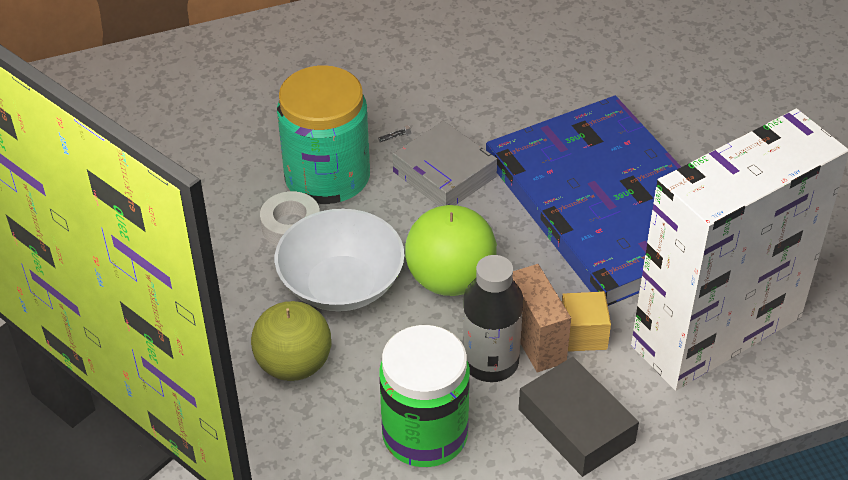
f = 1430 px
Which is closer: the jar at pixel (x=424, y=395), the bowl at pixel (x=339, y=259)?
The jar

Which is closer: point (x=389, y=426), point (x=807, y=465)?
Point (x=389, y=426)

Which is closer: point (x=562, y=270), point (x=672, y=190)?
Point (x=672, y=190)

